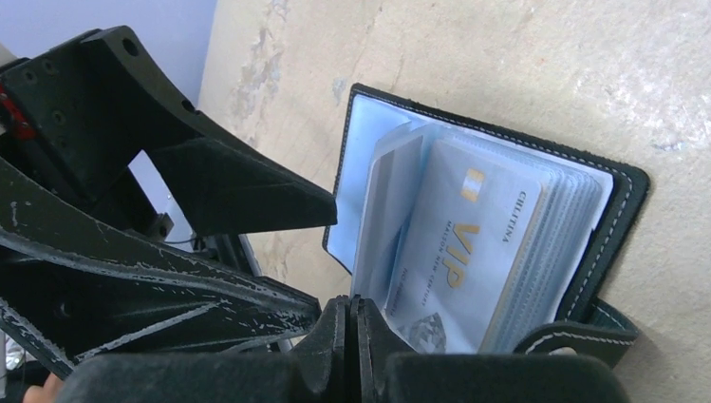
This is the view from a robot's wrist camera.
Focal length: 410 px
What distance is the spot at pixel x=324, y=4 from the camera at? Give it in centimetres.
About 29 centimetres.
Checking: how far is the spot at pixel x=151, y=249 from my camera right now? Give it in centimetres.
Looks like 13 centimetres.
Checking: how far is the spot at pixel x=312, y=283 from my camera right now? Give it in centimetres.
The spot at pixel x=312, y=283 sits about 29 centimetres away.
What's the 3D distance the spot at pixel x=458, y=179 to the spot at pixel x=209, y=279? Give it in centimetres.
10 centimetres or so.
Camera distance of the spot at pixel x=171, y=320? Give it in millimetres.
Close to 139 millimetres.
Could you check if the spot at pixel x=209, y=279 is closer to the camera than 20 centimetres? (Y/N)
Y.
